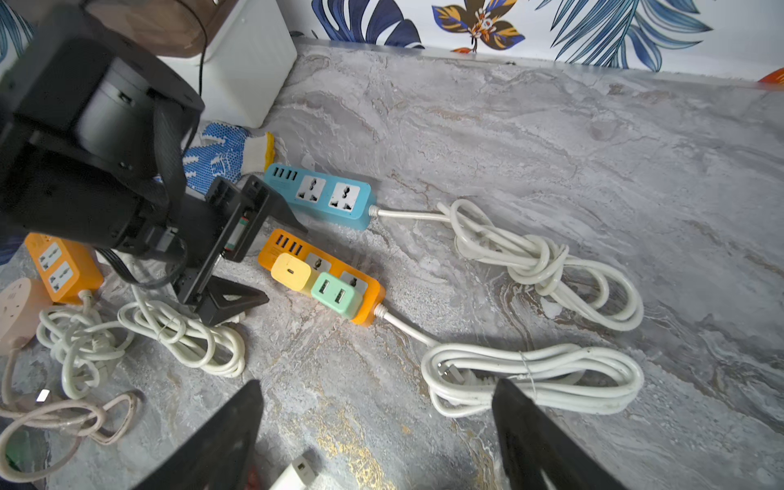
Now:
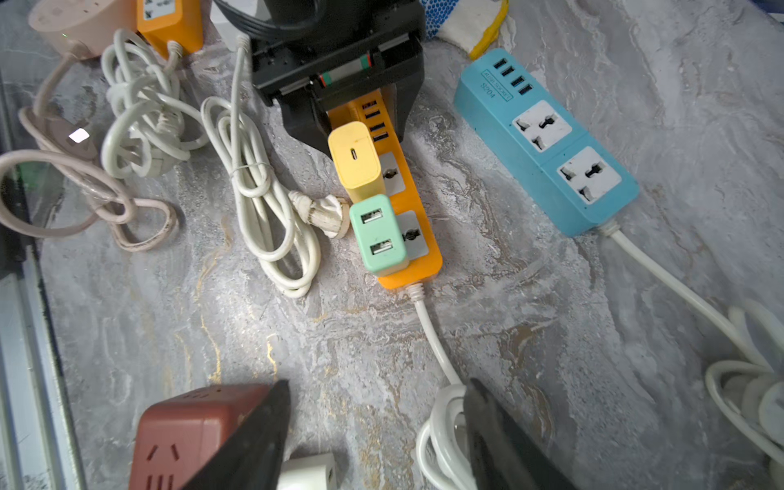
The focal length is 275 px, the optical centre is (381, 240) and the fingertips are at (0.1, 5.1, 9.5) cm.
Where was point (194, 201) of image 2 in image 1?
[143, 377]
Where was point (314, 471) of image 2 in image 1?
[287, 469]
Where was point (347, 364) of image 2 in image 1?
[285, 396]
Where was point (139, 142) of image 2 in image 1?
[85, 366]
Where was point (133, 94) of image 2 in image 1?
[68, 341]
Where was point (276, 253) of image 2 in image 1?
[207, 355]
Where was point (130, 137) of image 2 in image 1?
[77, 367]
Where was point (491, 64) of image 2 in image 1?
[272, 175]
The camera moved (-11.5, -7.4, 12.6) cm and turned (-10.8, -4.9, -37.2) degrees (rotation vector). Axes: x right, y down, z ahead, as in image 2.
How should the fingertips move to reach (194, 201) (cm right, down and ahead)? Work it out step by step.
Match in image 1: (143, 377)
Lens distortion: small, but non-square pixels can throw off triangulation
Estimated depth ≈ 25.3 cm
Right of the camera ≈ -17.2 cm
Down from the camera ≈ -3.4 cm
Offset = (right, down, depth) - fingertips = (-17.2, -3.4, 25.3) - (0.1, 5.1, 9.5) = (-17.3, -8.5, 15.8) cm
Is that point where the fingertips would close? no
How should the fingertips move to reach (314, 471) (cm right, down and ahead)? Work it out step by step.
Match in image 1: (287, 469)
Lens distortion: small
With the camera's turn undone = (287, 469) rotated by (10.8, 4.9, 37.2) degrees = (232, 310)
Shift in y = 310 - 471 = -161 px
Pixels from centre = 310 - 240 = 70 px
Depth = (focal length · move down - pixels from centre · move ahead) / shift = (275 · (-7.4) - 70 · 12.6) / (-161) = (-2035 - 882) / (-161) = -2917 / (-161) = 18.1 cm
Right of the camera ≈ -4.4 cm
Down from the camera ≈ 14.2 cm
Offset = (right, down, depth) - fingertips = (-4.4, 14.2, 18.1) - (0.1, 5.1, 9.5) = (-4.5, 9.1, 8.6) cm
Is that point where the fingertips would close? no
